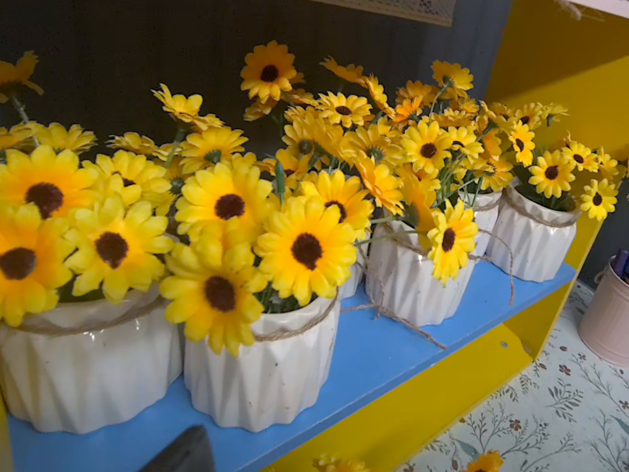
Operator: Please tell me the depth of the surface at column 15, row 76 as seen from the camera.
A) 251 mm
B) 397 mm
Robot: A
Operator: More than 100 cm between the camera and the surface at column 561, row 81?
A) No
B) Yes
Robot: A
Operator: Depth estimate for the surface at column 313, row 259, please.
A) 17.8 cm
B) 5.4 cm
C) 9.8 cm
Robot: A
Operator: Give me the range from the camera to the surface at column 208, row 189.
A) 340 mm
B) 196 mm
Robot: B
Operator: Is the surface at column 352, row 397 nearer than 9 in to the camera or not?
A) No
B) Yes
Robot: A
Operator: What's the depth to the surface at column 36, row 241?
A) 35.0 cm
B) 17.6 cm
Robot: B
